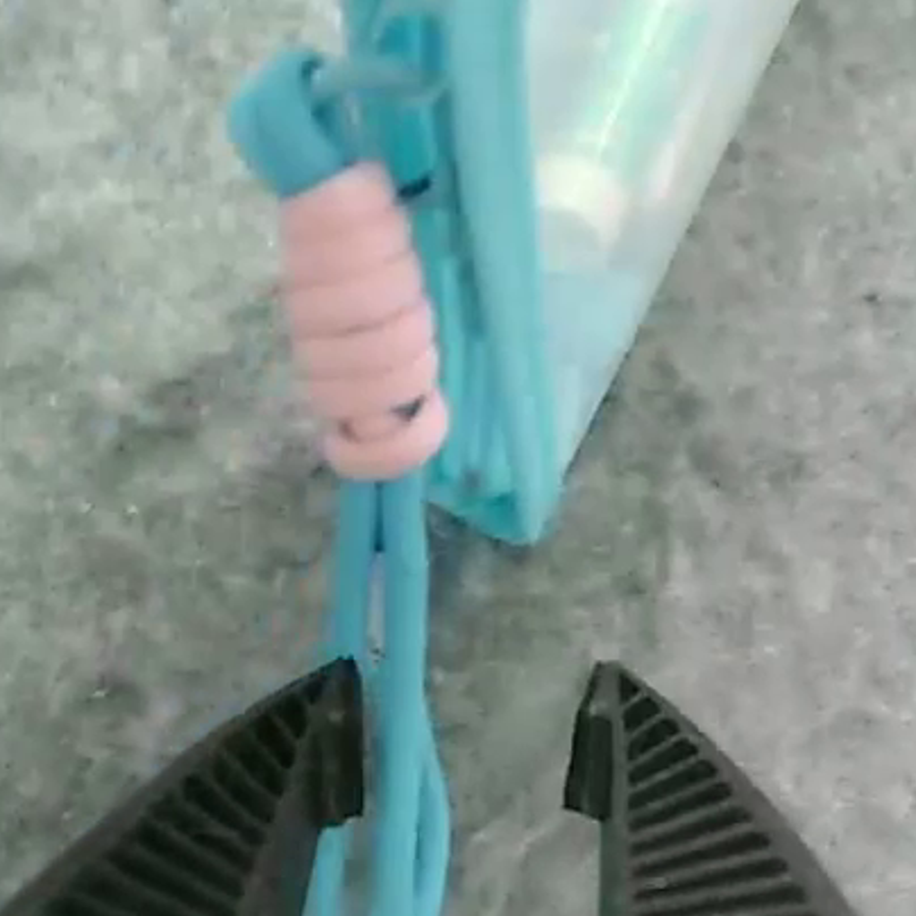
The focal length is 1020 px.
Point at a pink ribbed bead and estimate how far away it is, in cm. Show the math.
Position in the image: (363, 332)
Edge pixels: (328, 179), (393, 478)
Apparent size = √((393 - 328)² + (478 - 179)²) = 306 px
Real size ≈ 3.5 cm
Distance = focal length × real size / apparent size = 1020 × 3.5 / 306 = 11.7 cm
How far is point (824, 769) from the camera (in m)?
0.202
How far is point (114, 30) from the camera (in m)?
0.190
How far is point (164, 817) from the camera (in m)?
0.100
